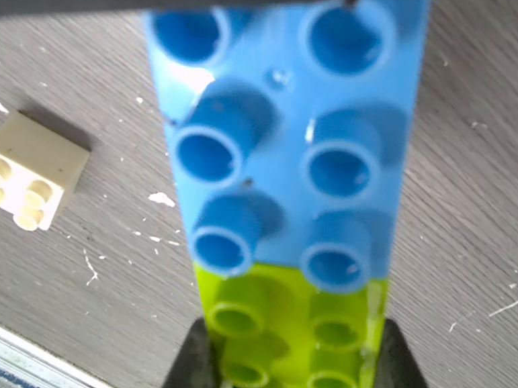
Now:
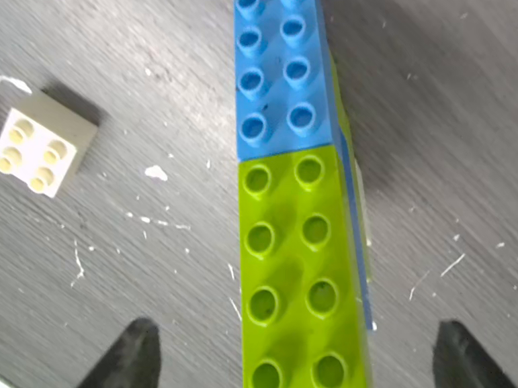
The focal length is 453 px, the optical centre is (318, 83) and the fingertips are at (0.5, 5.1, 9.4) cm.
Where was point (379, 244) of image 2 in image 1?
[419, 283]
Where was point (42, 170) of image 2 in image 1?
[28, 211]
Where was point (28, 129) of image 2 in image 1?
[4, 169]
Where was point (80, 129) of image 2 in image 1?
[68, 161]
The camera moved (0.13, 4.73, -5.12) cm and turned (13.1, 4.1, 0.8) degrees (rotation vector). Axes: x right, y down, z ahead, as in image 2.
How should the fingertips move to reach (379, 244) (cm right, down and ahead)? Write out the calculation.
In image 1: (419, 283)
Lens distortion: small
With the camera's turn undone = (419, 283) rotated by (-13.1, -4.1, -0.8) degrees = (401, 418)
Disparity in y = 418 - 244 = 174 px
Pixels from centre = 418 - 83 = 335 px
Depth = (focal length * move down - pixels from centre * move ahead) / disparity = (453 * 4.73 - 335 * (-5.12)) / 174 = (2142.69 - (-1715.2)) / 174 = 3857.89 / 174 = 22.2 cm
Right of the camera: about 3.0 cm
Down from the camera: about 7.4 cm
From the fingertips = (right, down, depth) - fingertips = (3.0, 7.4, 22.2) - (0.5, 5.1, 9.4) = (2.5, 2.3, 12.8) cm
Between the fingers? no
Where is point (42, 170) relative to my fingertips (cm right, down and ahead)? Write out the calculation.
In image 1: (28, 211)
Lens distortion: small
With the camera's turn undone = (28, 211) rotated by (-13.1, -4.1, -0.8) degrees = (-51, 349)
Disparity in y = 349 - 170 = 179 px
Pixels from centre = 349 - 83 = 266 px
Depth = (focal length * move down - pixels from centre * move ahead) / disparity = (453 * 4.73 - 266 * (-5.12)) / 179 = (2142.69 - (-1361.92)) / 179 = 3504.61 / 179 = 19.6 cm
Right of the camera: about -12.0 cm
Down from the camera: about 3.5 cm
From the fingertips = (right, down, depth) - fingertips = (-12.0, 3.5, 19.6) - (0.5, 5.1, 9.4) = (-12.5, -1.6, 10.2) cm
Between the fingers? no
